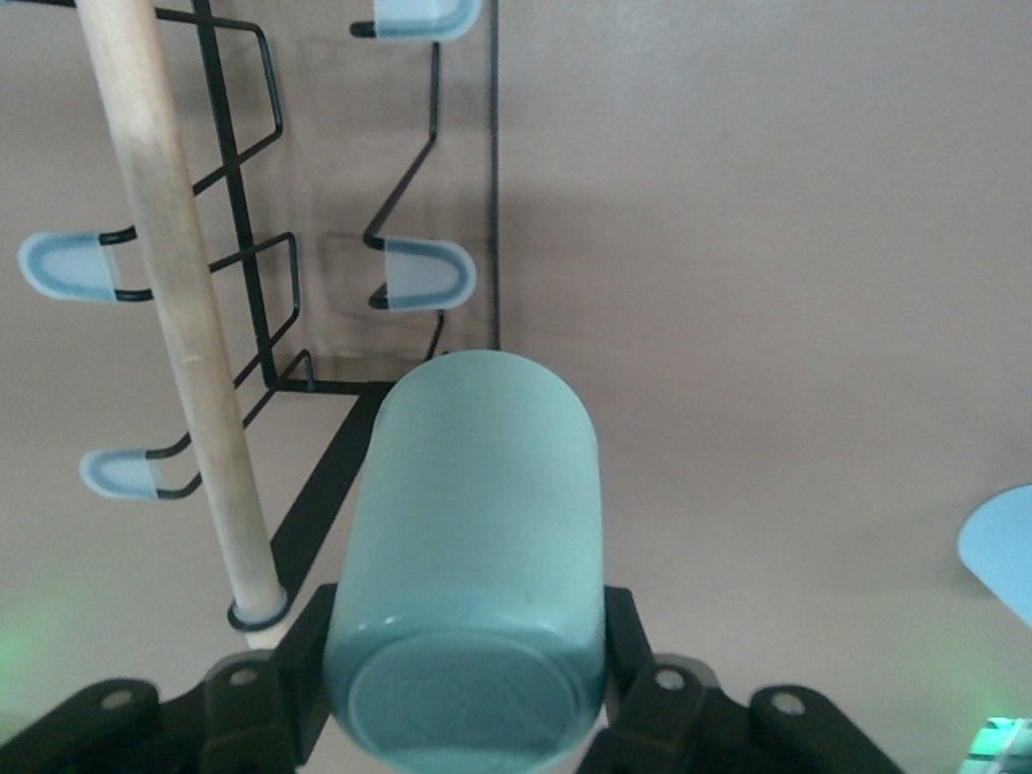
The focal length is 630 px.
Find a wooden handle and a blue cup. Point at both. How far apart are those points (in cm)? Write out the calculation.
Wooden handle: at (120, 28), depth ≈ 12.4 cm
Blue cup: at (463, 668), depth ≈ 11.3 cm
Offset across the image ≈ 14.2 cm
Depth offset = 12.4 − 11.3 = 1.1 cm
Straight-line distance = √(offset across the image² + depth offset²) = √(14.2² + 1.1²) = 14.2 cm
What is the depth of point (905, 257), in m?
0.306
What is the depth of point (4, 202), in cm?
31.5
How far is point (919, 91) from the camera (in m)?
0.273
